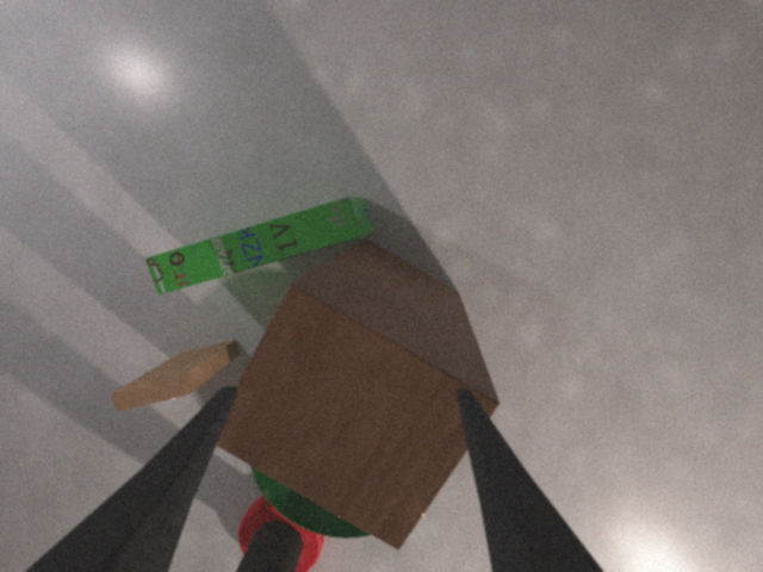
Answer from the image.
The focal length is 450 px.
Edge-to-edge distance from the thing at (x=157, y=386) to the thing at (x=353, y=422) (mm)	96
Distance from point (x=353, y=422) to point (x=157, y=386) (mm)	234
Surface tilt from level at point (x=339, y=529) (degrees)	81
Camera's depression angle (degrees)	78
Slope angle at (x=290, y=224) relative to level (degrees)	0
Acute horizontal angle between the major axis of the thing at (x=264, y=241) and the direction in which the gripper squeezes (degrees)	17
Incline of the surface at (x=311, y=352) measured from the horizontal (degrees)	0
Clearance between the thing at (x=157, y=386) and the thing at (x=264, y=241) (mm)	66
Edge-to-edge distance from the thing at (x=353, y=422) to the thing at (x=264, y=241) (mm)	5
